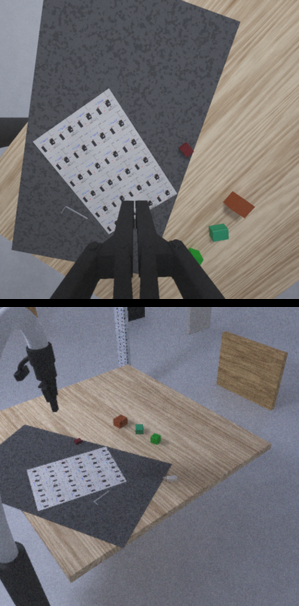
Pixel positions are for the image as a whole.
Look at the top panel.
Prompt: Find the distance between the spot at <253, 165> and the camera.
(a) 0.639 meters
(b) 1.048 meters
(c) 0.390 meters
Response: (c)

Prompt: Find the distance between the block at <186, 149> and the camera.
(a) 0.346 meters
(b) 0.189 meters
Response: (a)

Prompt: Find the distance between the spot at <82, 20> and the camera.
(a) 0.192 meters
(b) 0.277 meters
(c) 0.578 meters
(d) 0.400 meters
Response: (b)

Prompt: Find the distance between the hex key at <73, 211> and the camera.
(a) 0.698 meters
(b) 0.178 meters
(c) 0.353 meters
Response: (c)

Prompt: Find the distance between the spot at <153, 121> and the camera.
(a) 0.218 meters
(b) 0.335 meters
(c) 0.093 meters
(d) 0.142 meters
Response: (b)

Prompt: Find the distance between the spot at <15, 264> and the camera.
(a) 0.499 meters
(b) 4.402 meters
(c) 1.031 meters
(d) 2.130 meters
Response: (c)

